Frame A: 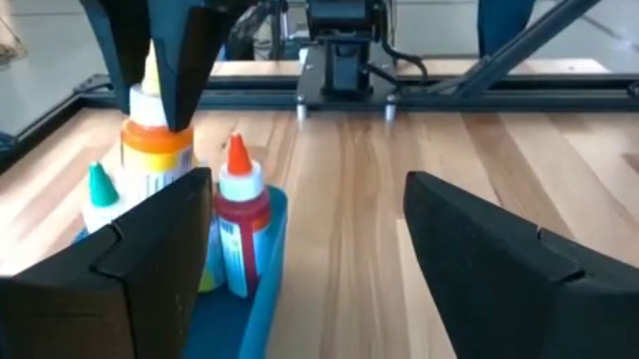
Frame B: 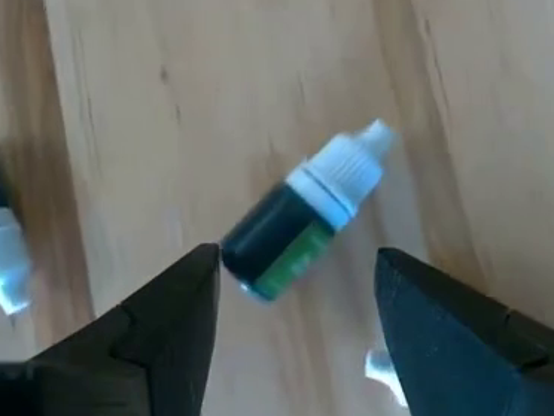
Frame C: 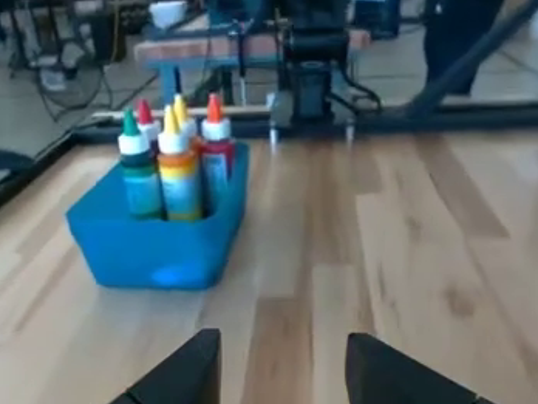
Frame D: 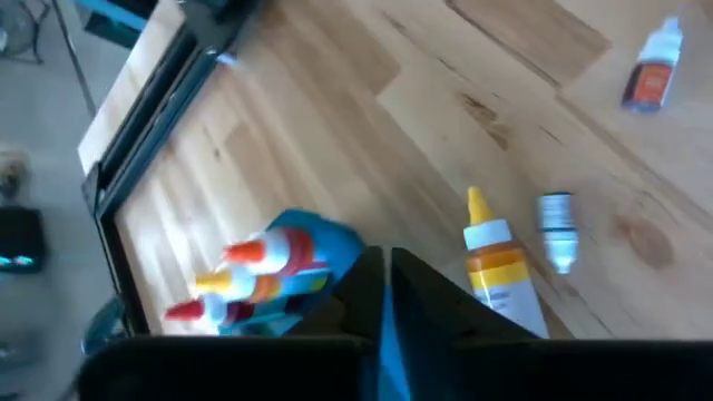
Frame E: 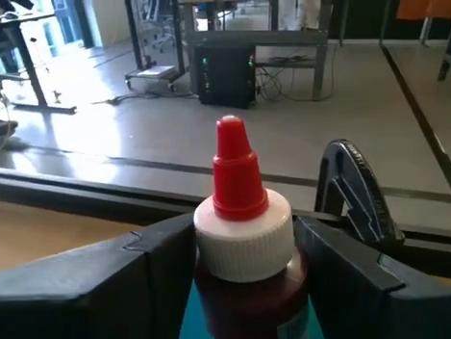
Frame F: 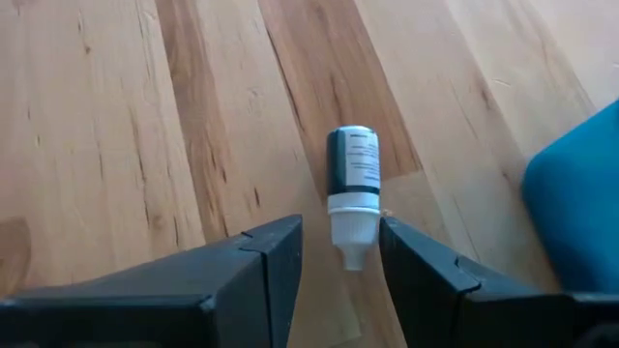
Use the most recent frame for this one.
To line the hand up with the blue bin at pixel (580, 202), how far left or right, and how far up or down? To point right at the blue bin at pixel (580, 202), I need to shift 7.4 cm to the right and 1.2 cm up.
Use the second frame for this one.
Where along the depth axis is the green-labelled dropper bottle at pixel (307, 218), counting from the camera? The green-labelled dropper bottle at pixel (307, 218) appears at a camera distance of 10.8 cm.
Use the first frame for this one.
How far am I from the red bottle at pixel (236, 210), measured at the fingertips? Measured from the fingertips, the red bottle at pixel (236, 210) is 17.4 cm away.
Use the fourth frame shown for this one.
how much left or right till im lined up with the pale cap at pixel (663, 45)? Measured left/right from the fingertips, the pale cap at pixel (663, 45) sits 15.4 cm to the right.
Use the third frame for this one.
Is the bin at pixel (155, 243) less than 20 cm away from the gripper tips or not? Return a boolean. False
